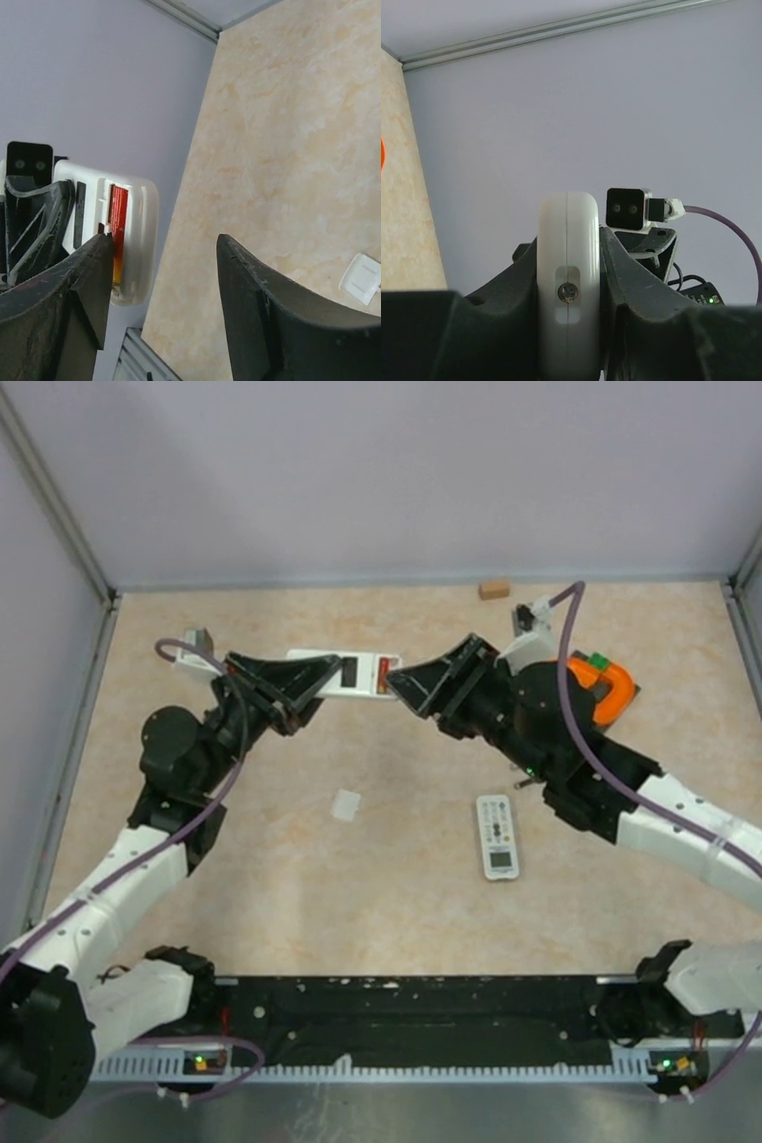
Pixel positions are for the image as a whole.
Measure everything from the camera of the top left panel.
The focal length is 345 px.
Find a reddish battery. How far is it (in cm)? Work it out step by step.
Location: (117, 208)
Opposite edges: (113, 274), (119, 188)
Size in the image = sqrt((119 - 113)^2 + (274 - 188)^2) = 86 px
Actual size: about 3.5 cm
Depth = focal length * actual size / size in the image = 345 * 3.5 / 86 = 14.0 cm
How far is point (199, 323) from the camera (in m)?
0.590
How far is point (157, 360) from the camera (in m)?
0.657
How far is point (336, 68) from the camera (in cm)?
48.6
